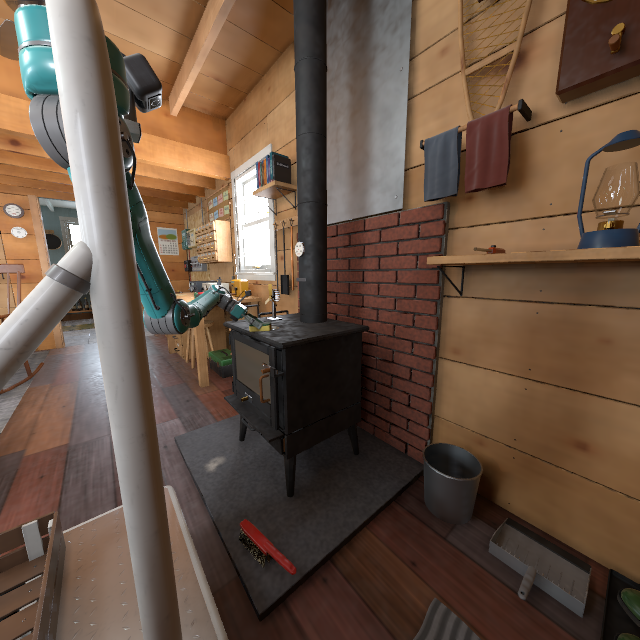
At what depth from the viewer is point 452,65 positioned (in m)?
1.085

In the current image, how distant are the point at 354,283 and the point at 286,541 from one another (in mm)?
1231

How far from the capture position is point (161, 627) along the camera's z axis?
0.448 metres

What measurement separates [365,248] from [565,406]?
1.075m

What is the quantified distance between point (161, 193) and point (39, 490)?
3.440 m

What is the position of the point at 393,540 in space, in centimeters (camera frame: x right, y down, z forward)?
(27.7, 83.0, 100.3)

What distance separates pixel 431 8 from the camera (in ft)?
3.676

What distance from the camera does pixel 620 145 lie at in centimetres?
68.6

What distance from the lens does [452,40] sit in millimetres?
1074

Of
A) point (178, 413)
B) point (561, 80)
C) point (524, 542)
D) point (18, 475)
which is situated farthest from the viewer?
point (178, 413)

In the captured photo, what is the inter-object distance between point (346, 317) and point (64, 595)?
1.447 metres

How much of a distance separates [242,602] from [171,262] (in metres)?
4.539

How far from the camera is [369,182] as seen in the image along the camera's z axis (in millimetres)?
1429

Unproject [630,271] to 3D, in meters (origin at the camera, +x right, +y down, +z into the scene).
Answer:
(0.917, -0.143, 0.787)

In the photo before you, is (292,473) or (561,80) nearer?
(561,80)

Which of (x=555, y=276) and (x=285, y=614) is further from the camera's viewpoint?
(x=555, y=276)

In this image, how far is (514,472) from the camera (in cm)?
108.4

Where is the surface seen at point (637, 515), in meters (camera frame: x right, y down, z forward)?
(0.994, 0.612, 0.834)

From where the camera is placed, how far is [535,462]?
1025mm

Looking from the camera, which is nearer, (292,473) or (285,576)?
(285,576)

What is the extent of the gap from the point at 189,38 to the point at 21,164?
80.40 inches

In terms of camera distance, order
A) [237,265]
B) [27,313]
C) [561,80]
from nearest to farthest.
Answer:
[27,313], [561,80], [237,265]

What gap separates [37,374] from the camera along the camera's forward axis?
268.8cm
